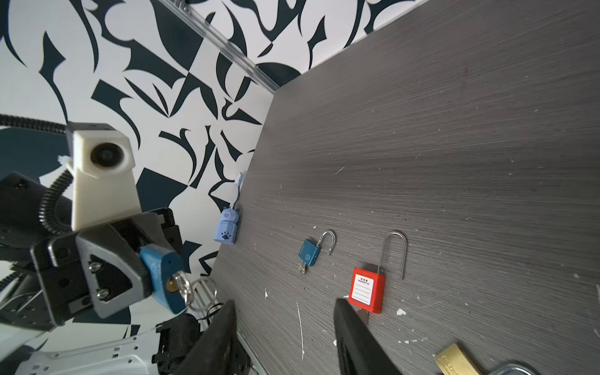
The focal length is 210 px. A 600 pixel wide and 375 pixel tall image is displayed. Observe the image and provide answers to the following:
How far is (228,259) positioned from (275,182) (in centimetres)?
26.6

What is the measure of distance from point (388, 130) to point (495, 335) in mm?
282

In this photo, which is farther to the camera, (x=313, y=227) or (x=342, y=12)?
(x=342, y=12)

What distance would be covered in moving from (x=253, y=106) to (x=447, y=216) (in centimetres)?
76.4

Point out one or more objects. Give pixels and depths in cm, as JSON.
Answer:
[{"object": "blue metal padlock", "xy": [160, 276], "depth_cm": 12.6}, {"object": "small silver key", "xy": [178, 281], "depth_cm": 13.2}]

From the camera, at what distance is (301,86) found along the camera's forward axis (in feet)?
2.245

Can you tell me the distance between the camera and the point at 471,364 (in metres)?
0.196

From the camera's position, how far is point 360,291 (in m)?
0.285

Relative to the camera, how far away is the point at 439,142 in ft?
0.968

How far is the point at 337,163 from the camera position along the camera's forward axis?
1.421 ft

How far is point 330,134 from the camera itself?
1.583 ft

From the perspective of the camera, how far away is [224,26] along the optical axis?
27.56 inches

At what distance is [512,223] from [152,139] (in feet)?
2.639

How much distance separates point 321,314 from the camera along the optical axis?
1.114 feet

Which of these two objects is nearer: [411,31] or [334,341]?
[334,341]

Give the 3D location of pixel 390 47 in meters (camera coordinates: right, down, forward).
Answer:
(0.216, -0.279, 0.437)

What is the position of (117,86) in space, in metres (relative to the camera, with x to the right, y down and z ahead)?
(-0.481, -0.279, 0.599)

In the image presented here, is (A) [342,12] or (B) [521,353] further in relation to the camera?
(A) [342,12]
